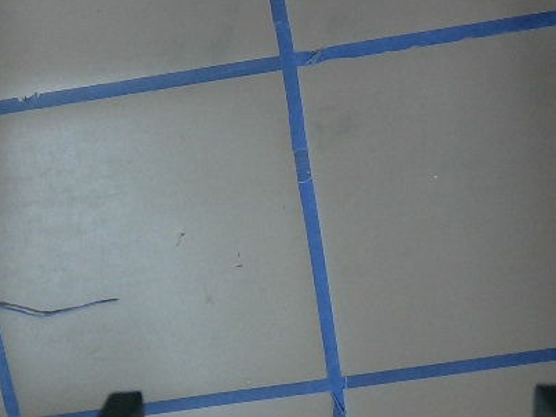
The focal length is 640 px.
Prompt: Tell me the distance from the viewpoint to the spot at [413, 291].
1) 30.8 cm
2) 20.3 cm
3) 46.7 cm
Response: 3) 46.7 cm

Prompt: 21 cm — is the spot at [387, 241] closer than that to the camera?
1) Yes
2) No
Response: 2) No

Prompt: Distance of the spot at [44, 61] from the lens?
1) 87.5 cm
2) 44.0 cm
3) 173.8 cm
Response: 2) 44.0 cm

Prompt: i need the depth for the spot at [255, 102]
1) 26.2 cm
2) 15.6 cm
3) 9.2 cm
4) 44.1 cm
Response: 4) 44.1 cm

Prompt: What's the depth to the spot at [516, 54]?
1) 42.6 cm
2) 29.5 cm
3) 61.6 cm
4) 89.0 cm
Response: 1) 42.6 cm

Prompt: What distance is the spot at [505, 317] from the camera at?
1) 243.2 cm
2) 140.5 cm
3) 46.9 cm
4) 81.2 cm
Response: 3) 46.9 cm

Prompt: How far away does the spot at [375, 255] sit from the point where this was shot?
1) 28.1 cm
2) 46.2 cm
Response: 2) 46.2 cm

